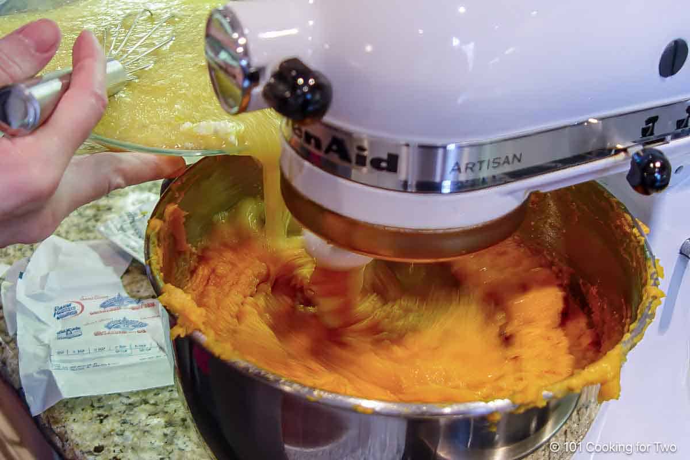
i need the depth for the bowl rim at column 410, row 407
Estimated at 40.7 cm.
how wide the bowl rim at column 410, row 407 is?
roughly 19.0 cm
